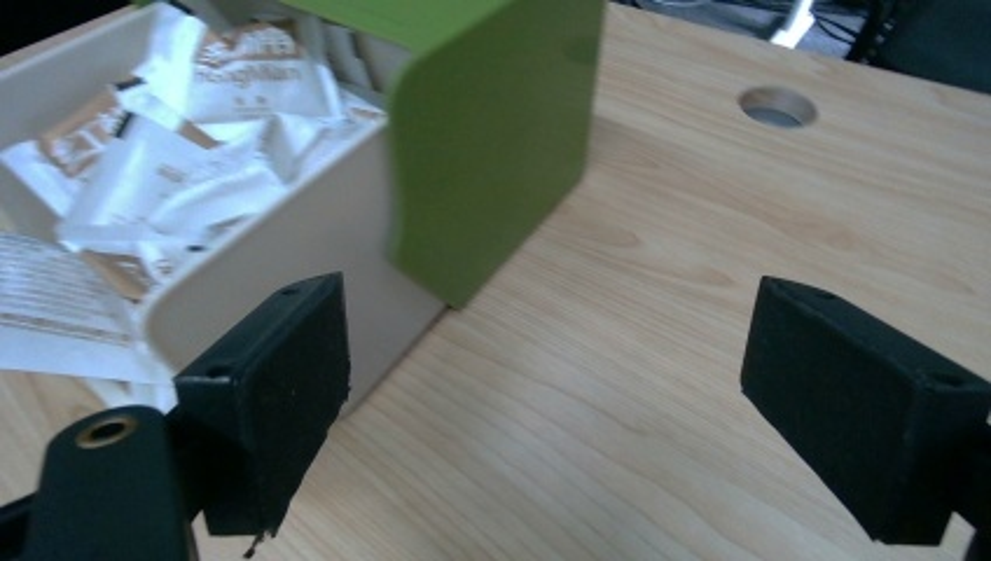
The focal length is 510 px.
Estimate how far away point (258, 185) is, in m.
0.15
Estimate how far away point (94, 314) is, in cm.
16.0
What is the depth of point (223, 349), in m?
0.07
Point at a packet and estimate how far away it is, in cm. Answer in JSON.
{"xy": [262, 75], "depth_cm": 19.3}
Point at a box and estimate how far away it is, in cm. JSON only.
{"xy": [410, 213], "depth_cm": 17.5}
